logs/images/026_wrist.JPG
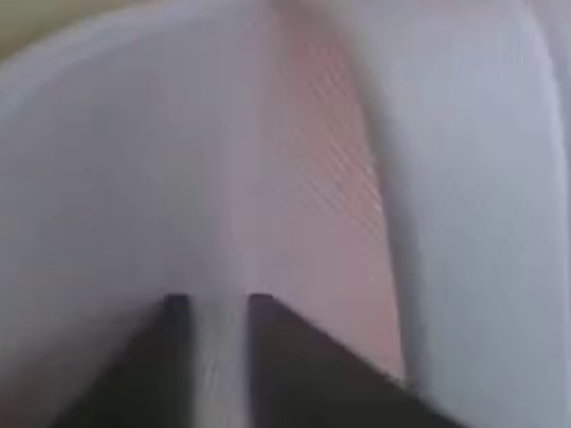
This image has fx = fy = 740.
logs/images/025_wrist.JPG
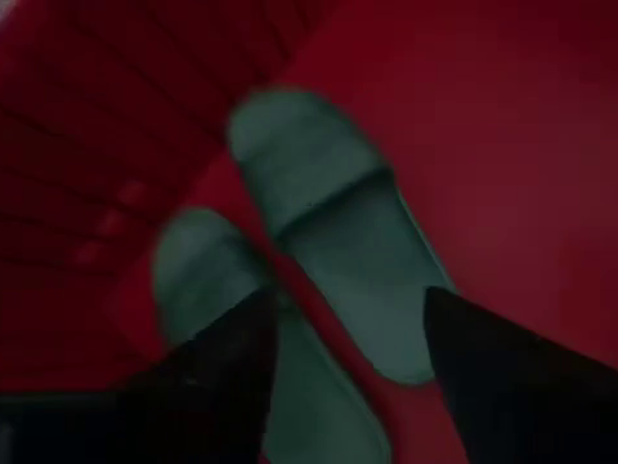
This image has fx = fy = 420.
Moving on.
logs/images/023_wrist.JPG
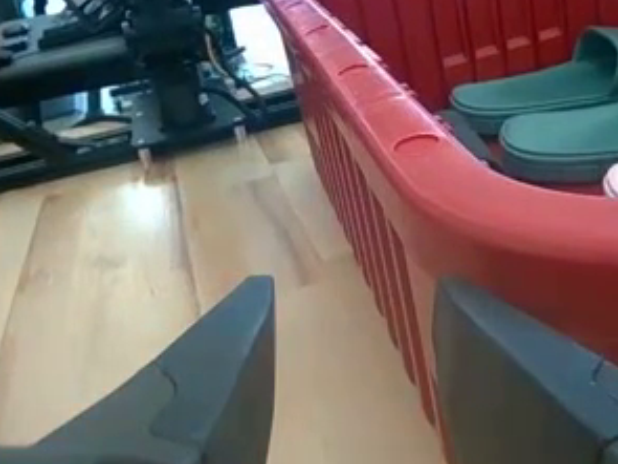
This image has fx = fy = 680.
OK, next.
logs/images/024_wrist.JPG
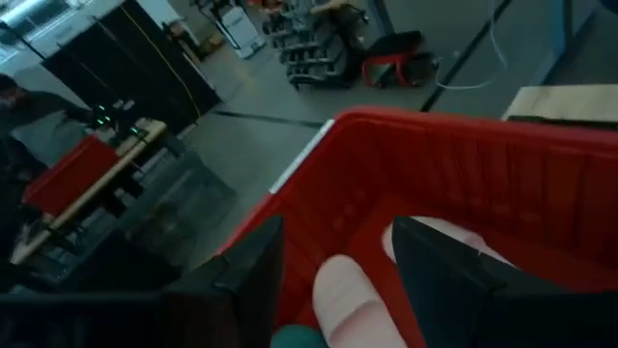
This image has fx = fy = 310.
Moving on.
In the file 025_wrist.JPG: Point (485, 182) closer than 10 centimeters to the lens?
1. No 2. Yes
1.
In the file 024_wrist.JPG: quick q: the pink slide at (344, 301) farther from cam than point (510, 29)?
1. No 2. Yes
1.
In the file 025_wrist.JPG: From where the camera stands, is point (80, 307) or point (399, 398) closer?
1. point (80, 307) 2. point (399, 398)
2.
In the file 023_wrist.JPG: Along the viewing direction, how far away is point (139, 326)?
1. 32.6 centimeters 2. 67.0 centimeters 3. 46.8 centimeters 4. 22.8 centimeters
3.
